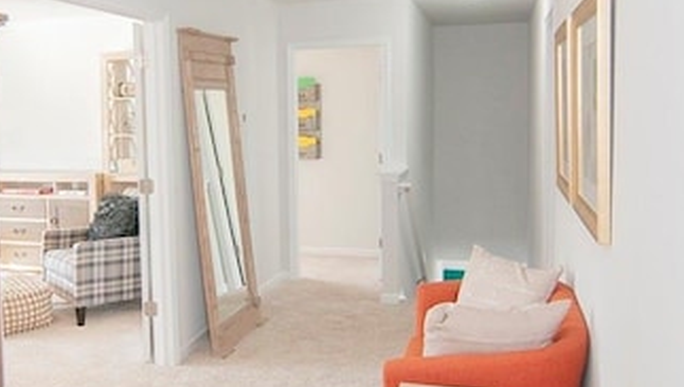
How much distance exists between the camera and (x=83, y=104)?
6.81 metres

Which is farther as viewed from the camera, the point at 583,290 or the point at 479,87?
the point at 479,87

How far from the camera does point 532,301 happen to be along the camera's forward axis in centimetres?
322

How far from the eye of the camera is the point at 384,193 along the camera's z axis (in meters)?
5.76

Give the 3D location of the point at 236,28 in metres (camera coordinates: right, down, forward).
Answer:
(-0.82, -1.27, 5.31)

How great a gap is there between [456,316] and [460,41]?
20.9 ft

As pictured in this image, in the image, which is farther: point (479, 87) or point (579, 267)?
point (479, 87)

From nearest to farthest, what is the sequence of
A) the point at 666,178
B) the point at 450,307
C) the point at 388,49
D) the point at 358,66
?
the point at 666,178
the point at 450,307
the point at 388,49
the point at 358,66

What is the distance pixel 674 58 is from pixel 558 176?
2.64 m

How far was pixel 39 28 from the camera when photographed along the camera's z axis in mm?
6792

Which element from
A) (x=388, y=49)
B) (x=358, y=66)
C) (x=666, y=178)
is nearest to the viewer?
(x=666, y=178)

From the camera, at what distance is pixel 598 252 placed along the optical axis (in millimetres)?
2511

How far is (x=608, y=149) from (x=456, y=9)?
519 cm

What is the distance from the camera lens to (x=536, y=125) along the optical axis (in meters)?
6.48

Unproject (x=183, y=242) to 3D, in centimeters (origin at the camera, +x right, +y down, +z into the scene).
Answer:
(-102, 31, 443)

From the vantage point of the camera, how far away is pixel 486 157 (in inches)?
340

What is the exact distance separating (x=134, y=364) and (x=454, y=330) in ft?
7.87

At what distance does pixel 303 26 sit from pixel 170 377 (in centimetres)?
339

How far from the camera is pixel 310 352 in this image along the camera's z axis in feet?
15.1

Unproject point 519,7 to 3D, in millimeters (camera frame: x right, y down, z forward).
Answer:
(1722, -1844, 7115)

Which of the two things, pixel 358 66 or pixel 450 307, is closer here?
pixel 450 307

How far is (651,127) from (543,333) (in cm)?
116

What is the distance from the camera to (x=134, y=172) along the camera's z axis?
6562 mm
